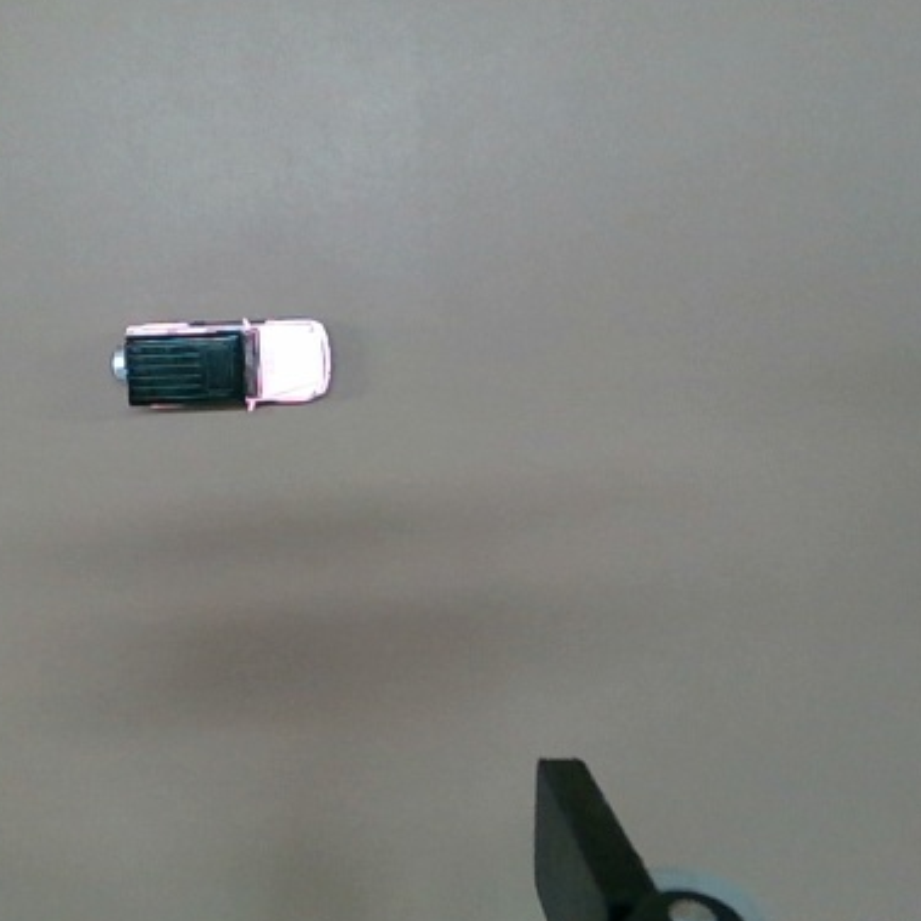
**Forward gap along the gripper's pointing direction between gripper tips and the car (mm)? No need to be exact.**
Approx. 407 mm.

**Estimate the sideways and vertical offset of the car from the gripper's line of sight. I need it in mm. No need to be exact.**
77 mm to the left, 62 mm up.

